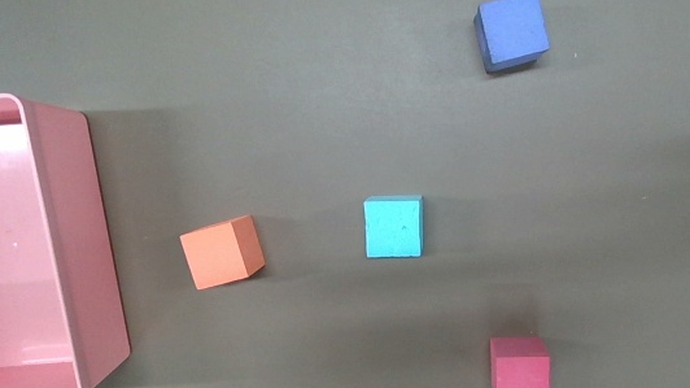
Measuring sideways from the red block at column 520, row 360, which edge of the frame, left or right, could a ruler reach only in the longest distance?
left
To bring the orange block at column 223, row 252 horizontally closer to the red block at column 520, row 360, is moving it leftward in the image the wrong way?
yes
If I flick the orange block at column 223, row 252 sideways toward whichever left-or-right border of the image is farthest, does it go right or left?
right
